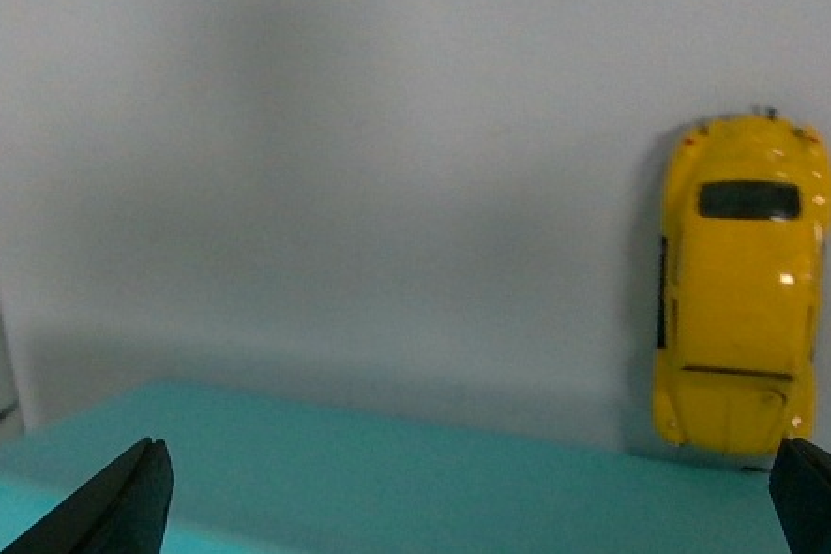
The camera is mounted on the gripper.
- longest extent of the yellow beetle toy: 0.100 meters
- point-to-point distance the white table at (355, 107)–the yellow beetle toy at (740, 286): 0.145 meters
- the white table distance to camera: 0.273 meters
